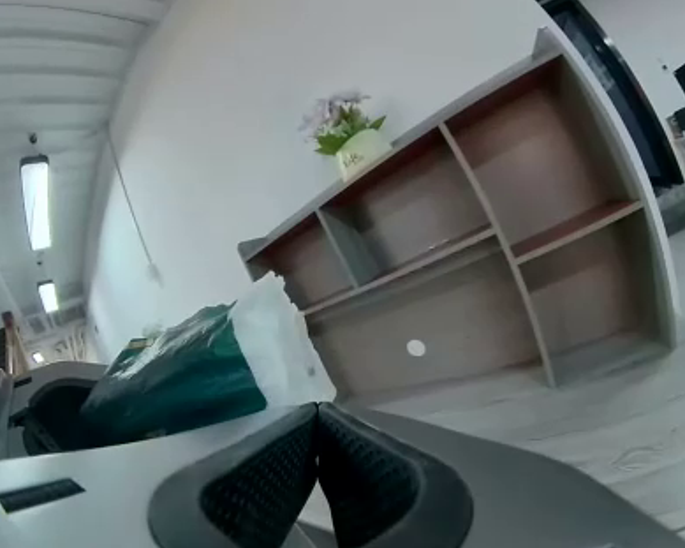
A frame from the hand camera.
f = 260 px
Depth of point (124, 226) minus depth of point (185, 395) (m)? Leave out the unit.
1.399
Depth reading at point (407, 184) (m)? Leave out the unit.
0.607
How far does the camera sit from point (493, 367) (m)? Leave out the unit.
0.605
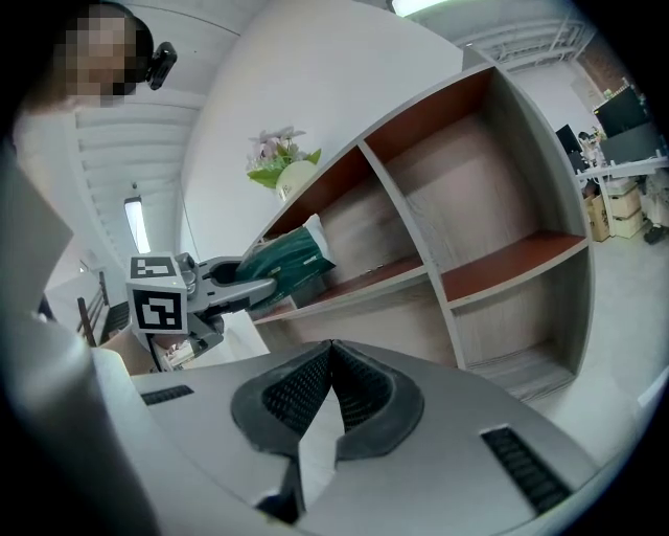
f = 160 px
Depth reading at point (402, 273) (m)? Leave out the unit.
0.225
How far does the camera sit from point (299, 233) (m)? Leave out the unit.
0.228
